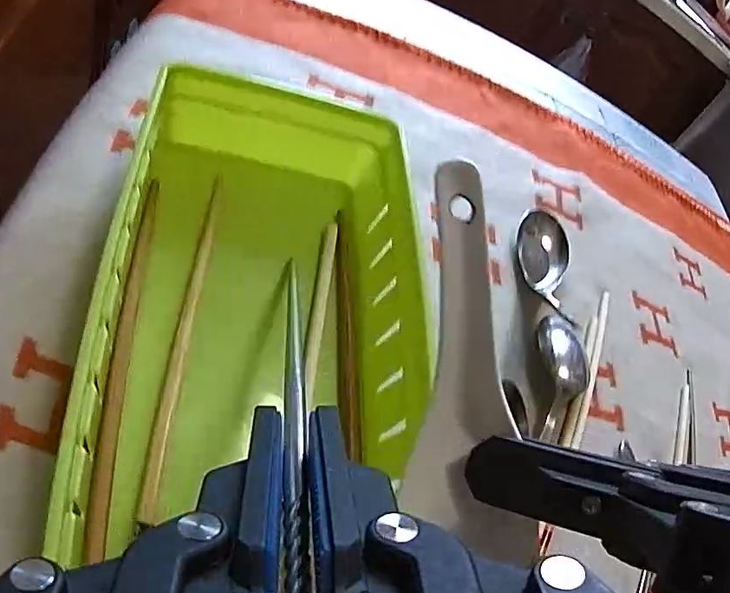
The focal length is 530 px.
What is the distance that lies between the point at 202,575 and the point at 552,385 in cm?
22.9

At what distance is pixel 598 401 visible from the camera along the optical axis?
28.5cm

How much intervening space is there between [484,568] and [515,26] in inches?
42.14

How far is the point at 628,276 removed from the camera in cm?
36.6

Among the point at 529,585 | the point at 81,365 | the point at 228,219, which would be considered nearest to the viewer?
the point at 529,585

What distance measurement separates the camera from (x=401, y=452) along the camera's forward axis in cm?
18.4

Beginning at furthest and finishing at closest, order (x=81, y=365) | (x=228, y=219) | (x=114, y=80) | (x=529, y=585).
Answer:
1. (x=114, y=80)
2. (x=228, y=219)
3. (x=81, y=365)
4. (x=529, y=585)

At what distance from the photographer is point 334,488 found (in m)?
0.09

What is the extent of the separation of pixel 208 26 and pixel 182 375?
0.814 feet

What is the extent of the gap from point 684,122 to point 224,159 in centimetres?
120.1

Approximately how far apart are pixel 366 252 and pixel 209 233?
73 millimetres

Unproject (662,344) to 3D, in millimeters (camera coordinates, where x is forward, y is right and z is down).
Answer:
(346, 220, 35)

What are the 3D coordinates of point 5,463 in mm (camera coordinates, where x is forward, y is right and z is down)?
(147, -122, 59)

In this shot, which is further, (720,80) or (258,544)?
(720,80)

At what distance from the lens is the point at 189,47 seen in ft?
0.97

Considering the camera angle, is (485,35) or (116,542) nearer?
(116,542)

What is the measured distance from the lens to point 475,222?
142mm

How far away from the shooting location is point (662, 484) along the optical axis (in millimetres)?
99

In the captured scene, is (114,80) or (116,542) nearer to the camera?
(116,542)

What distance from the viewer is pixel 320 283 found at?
23.8cm

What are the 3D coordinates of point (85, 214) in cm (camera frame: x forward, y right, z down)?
(20.9, -12.2, -3.6)

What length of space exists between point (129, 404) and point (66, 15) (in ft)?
1.37

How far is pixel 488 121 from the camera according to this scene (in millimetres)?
387
